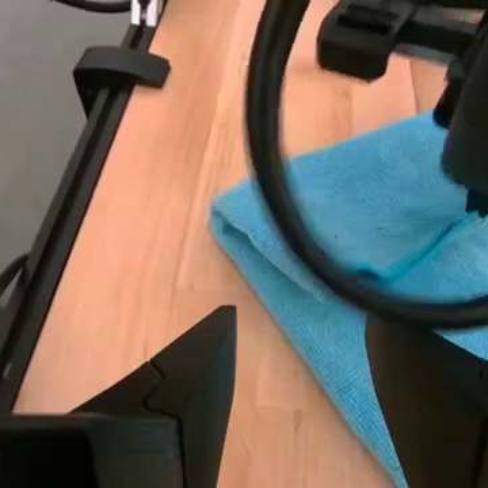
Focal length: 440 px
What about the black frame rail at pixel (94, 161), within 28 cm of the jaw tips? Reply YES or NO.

YES

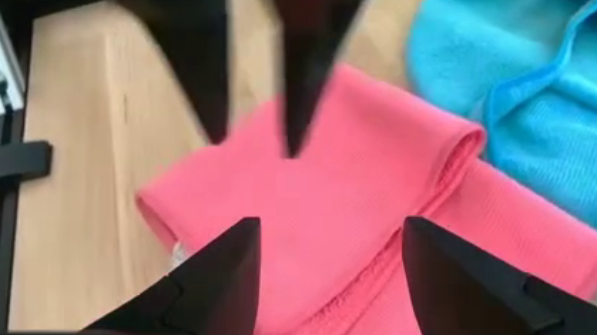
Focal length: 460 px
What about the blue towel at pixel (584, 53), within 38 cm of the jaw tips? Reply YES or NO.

YES

